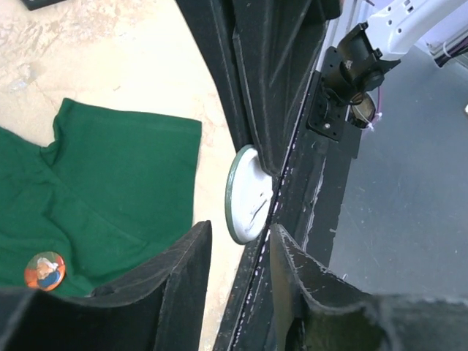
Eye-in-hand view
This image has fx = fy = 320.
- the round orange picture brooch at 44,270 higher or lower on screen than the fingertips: lower
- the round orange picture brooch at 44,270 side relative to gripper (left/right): left
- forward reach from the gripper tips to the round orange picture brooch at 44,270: 7 centimeters
